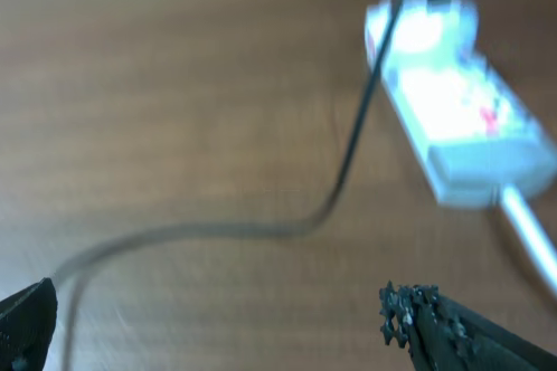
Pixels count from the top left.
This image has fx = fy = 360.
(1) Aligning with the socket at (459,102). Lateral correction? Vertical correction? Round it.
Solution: 15 centimetres to the right, then 1 centimetre up.
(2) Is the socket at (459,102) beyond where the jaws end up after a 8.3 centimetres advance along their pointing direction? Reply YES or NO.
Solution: YES.
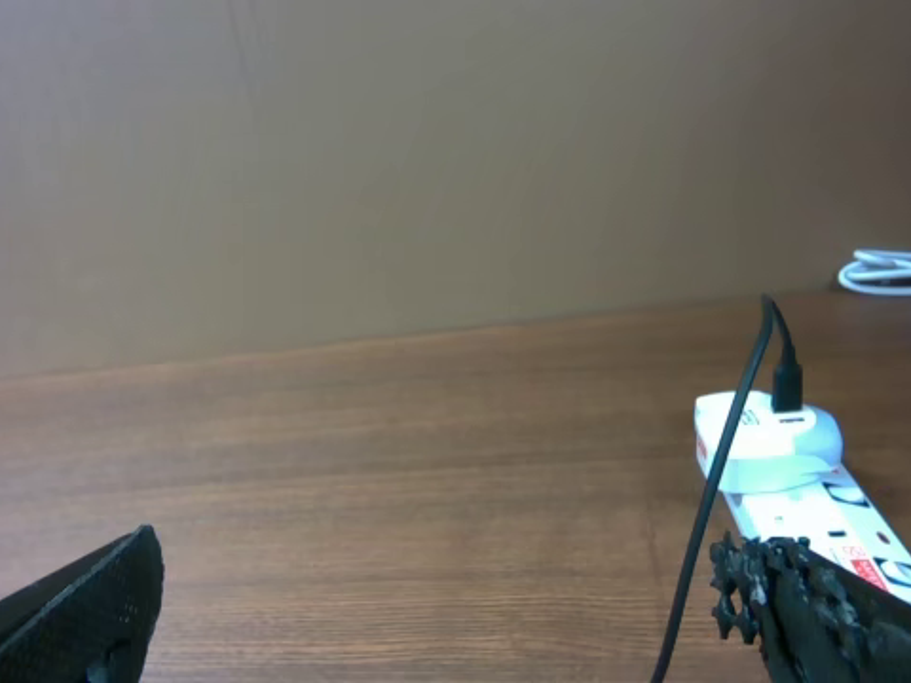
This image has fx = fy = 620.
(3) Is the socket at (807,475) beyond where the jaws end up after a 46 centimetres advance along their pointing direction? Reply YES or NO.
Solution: NO.
